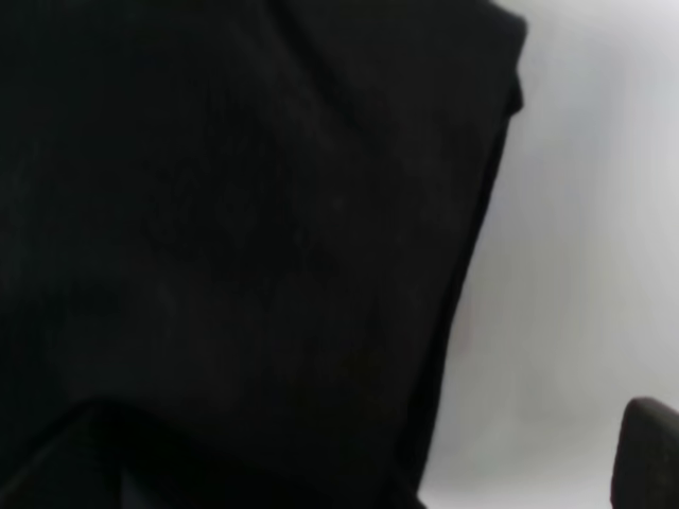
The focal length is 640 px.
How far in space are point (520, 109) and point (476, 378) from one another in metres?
0.069

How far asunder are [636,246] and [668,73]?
4.1 centimetres

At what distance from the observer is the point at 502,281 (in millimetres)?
161

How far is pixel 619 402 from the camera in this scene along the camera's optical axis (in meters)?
0.171

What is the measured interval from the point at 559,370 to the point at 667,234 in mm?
43

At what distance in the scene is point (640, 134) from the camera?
151mm

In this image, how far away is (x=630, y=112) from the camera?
150 mm

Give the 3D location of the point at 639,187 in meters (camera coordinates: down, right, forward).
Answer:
(-0.017, 0.072, 0.155)

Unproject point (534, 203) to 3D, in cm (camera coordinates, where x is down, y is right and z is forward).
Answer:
(-1.4, 4.8, 15.5)

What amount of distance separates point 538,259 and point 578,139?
3.0cm

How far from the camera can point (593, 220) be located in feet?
0.514

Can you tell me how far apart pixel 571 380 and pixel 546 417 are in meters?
0.012

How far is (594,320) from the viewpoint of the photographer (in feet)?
0.539

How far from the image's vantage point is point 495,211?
0.156 metres

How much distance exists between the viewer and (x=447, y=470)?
0.579ft

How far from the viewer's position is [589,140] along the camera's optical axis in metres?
0.151

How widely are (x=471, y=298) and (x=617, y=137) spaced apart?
2.01 inches

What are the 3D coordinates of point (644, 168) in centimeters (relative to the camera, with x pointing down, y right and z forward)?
(-2.2, 7.3, 15.3)
